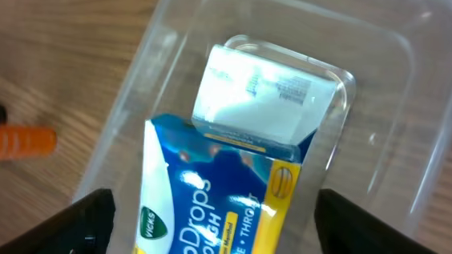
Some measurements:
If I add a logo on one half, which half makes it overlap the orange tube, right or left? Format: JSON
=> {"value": "left"}
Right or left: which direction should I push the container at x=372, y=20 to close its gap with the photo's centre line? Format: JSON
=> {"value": "left"}
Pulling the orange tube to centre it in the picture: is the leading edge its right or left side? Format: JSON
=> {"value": "right"}
